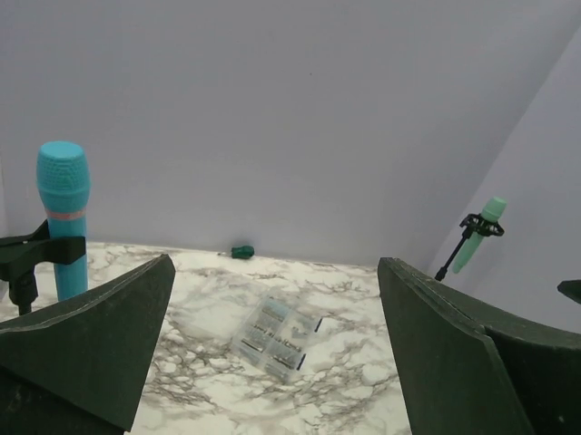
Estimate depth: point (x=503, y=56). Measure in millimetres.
855 millimetres.

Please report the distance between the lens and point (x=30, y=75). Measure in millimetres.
630 millimetres.

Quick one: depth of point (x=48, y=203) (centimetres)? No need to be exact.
34 centimetres.

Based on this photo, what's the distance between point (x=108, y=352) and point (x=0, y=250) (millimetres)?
322 millimetres.

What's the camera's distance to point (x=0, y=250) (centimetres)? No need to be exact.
33 centimetres.

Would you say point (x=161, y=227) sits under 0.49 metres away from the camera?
No.

